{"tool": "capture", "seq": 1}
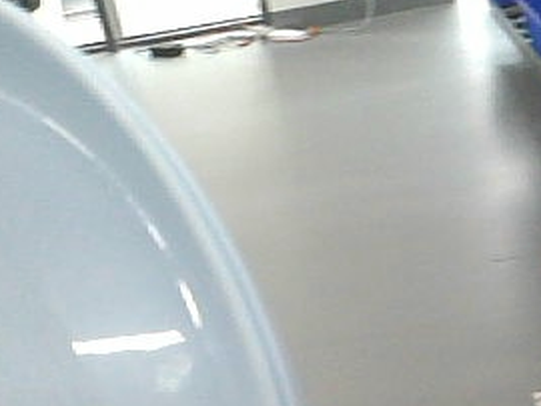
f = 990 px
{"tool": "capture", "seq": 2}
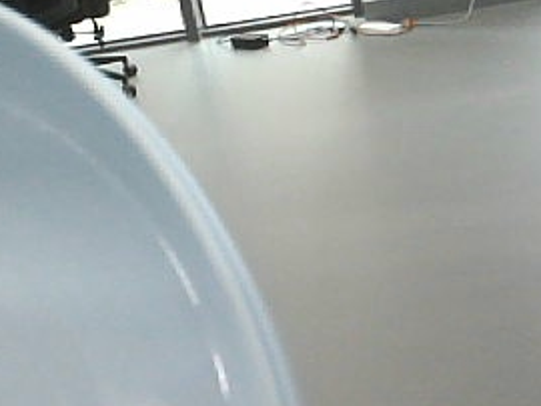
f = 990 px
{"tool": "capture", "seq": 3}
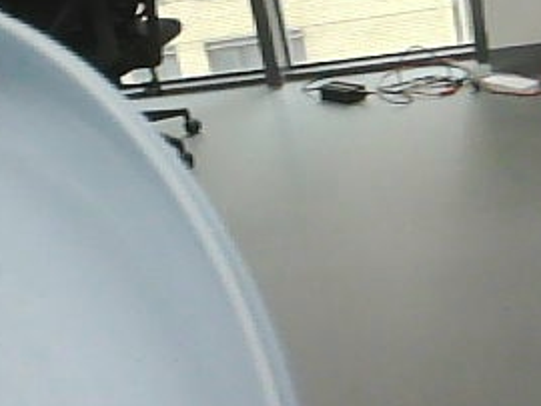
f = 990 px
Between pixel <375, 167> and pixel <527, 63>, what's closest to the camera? pixel <375, 167>
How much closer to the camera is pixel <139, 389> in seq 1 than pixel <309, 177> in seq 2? 2.88 m
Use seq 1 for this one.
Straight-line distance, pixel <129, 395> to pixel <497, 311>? 2.04 m
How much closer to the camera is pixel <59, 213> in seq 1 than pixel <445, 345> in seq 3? 1.90 m
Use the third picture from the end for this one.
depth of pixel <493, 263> 2.31 m
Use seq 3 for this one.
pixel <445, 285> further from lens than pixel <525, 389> yep
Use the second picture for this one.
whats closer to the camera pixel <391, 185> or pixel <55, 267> pixel <55, 267>
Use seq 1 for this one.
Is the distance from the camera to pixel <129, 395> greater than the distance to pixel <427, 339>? nope
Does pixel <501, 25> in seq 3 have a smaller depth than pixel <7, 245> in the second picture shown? nope
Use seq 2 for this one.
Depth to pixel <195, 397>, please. 0.15 m
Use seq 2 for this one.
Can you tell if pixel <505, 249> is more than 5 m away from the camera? nope
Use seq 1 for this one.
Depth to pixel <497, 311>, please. 2.11 m
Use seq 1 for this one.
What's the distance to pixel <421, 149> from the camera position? 3.12 m
